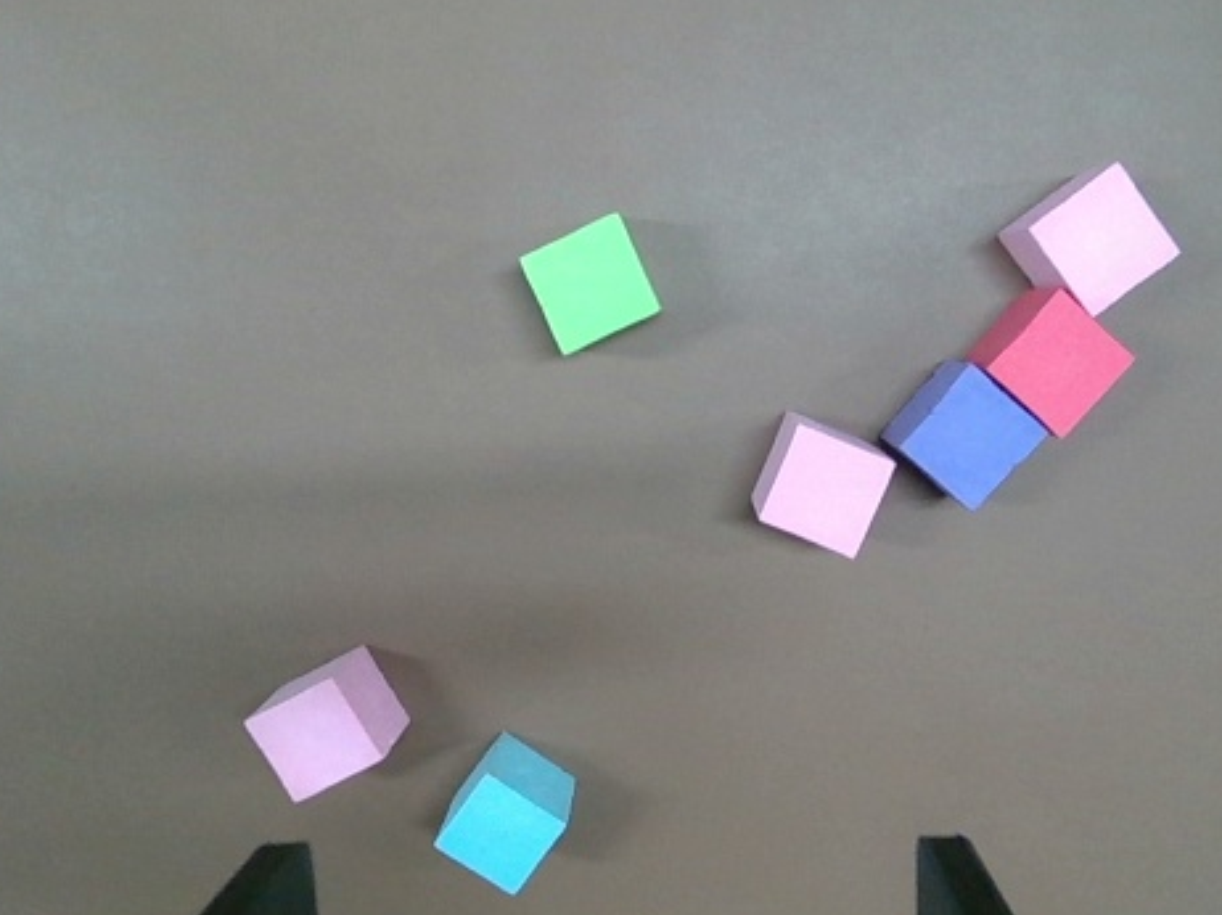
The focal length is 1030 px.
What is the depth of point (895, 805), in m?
0.670
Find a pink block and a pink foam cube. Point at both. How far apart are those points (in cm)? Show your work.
Pink block: at (1093, 239), depth ≈ 55.6 cm
Pink foam cube: at (823, 479), depth ≈ 57.3 cm
Difference across the image ≈ 19.6 cm
Depth difference = 57.3 - 55.6 = 1.7 cm
Total distance = √(difference across the image² + depth difference²) = √(19.6² + 1.7²) = 19.7 cm
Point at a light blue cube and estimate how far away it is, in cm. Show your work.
Location: (511, 807)
Edge pixels: (472, 869), (545, 759)
Size in pixels = √((545 - 472)² + (869 - 759)²) = 132 px
Physical size ≈ 7.9 cm
Depth = focal length · physical size / size in pixels = 1030 · 7.9 / 132 = 61.6 cm
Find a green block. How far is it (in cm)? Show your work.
Location: (588, 278)
Edge pixels: (540, 308), (638, 261)
Size in pixels = √((638 - 540)² + (308 - 261)²) = 109 px
Physical size ≈ 6.0 cm
Depth = focal length · physical size / size in pixels = 1030 · 6.0 / 109 = 56.7 cm
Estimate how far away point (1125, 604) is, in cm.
64.4
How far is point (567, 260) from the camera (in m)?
0.564
